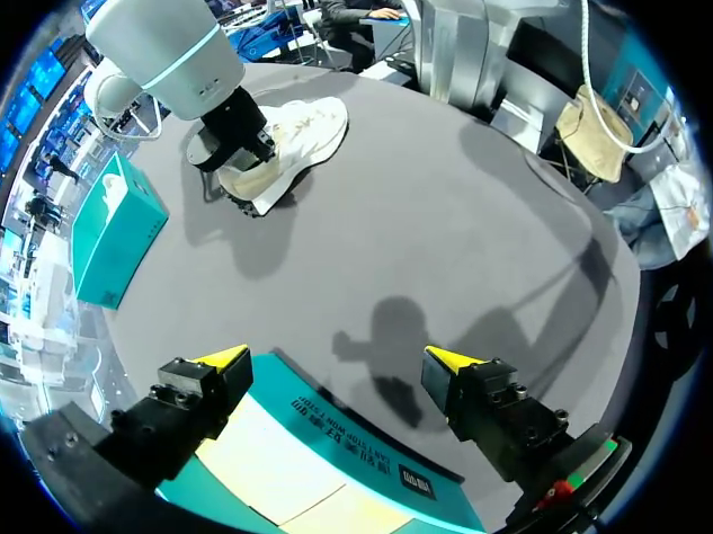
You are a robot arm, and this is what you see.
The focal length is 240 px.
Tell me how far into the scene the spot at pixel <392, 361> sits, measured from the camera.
Looking through the camera, the spot at pixel <392, 361> is about 302 millimetres away.
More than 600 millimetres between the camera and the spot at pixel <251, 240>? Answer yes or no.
No
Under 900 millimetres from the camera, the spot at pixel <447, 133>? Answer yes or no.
Yes
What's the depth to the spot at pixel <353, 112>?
The estimated depth of the spot at pixel <353, 112> from the camera is 444 millimetres.
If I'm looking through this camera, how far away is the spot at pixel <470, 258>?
The spot at pixel <470, 258> has a depth from the camera of 331 millimetres.
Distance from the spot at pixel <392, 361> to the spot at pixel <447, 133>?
Taking depth into account, the spot at pixel <447, 133> and the spot at pixel <392, 361> are 431 millimetres apart.
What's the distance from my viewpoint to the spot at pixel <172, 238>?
In camera coordinates, the spot at pixel <172, 238> has a depth of 402 millimetres.
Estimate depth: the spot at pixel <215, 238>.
The camera is separated from the spot at pixel <215, 238> by 387 millimetres.
